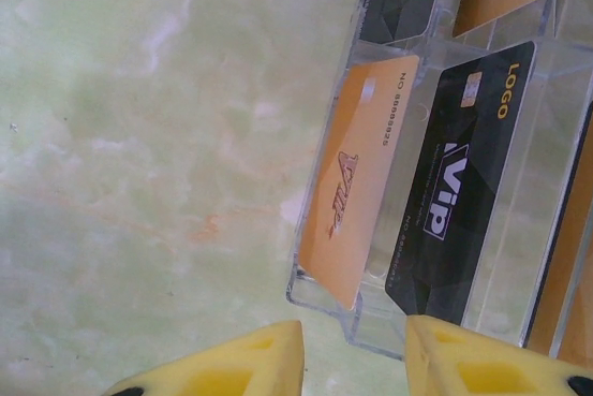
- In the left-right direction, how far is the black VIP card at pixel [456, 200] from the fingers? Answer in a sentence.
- To line the gripper up with the black VIP card at pixel [456, 200], it needs to move 3.1 cm right.
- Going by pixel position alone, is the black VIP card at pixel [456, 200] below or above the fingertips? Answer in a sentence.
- In the photo, the black VIP card at pixel [456, 200] is above the fingertips.
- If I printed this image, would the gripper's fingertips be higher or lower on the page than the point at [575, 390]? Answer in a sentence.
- In the image, the gripper's fingertips appear higher than the point at [575, 390].
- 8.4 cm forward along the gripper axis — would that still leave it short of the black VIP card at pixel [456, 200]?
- no
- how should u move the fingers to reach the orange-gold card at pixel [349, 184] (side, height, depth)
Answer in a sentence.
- Expressed in the hand's own frame, the displacement to the orange-gold card at pixel [349, 184] is 0.1 cm left, 0.4 cm up and 6.9 cm forward.
